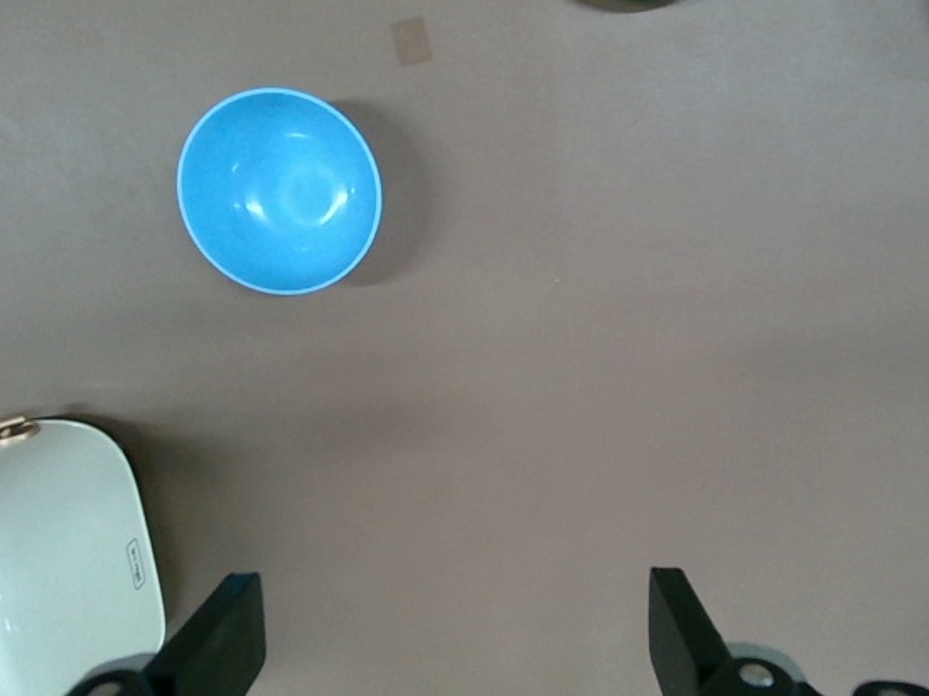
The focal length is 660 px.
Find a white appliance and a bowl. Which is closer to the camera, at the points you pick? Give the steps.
White appliance: at (59, 594), depth ~ 43.3 cm
Bowl: at (280, 192), depth ~ 48.1 cm
Comparison: 43.3 < 48.1
Answer: white appliance
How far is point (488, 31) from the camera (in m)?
0.460
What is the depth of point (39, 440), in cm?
47.8
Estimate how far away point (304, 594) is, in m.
0.573
